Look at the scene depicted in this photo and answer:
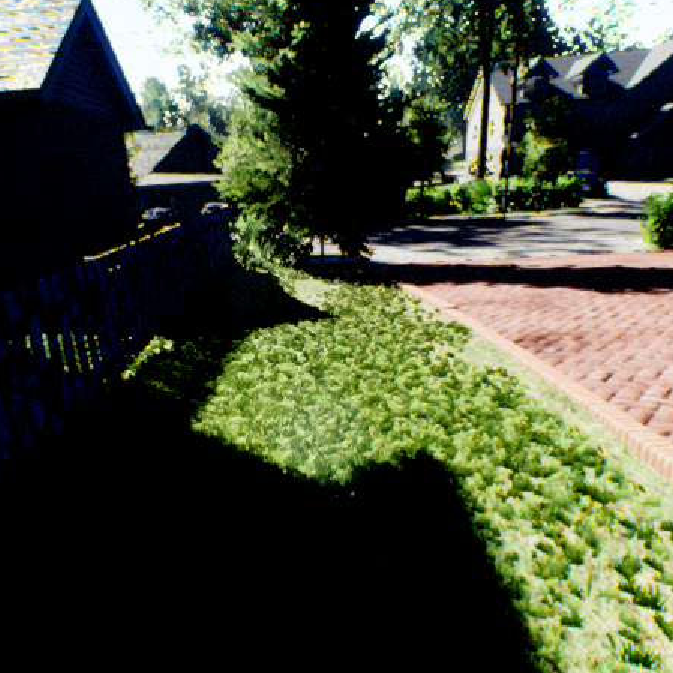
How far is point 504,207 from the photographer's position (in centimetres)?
3027

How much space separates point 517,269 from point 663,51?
4655 centimetres

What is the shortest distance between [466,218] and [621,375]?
27253mm

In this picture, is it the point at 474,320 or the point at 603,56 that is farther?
the point at 603,56

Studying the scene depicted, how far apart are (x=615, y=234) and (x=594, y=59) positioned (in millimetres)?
31165

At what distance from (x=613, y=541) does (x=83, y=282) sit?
13.9ft

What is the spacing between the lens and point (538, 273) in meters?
12.5

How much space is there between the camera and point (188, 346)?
6.04 metres

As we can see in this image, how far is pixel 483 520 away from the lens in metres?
2.82

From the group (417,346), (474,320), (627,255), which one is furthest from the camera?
(627,255)

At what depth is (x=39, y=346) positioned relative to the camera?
3.27m

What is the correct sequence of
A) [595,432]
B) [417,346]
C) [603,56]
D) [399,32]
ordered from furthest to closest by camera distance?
[603,56] > [399,32] > [417,346] > [595,432]

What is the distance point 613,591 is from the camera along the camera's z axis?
241cm

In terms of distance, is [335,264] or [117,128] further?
[335,264]

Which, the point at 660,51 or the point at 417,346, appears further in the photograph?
the point at 660,51

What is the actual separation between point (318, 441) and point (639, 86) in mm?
54555

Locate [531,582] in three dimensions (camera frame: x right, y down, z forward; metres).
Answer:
(0.90, 1.15, 2.37)

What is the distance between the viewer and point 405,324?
7.51 meters

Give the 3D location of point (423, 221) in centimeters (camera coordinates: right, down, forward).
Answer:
(518, -709, 3043)

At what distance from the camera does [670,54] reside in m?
44.5

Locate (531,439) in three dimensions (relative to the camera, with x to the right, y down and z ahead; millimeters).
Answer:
(1438, 781, 3803)

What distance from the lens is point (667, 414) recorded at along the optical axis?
14.1ft

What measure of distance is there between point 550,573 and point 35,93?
9328 mm
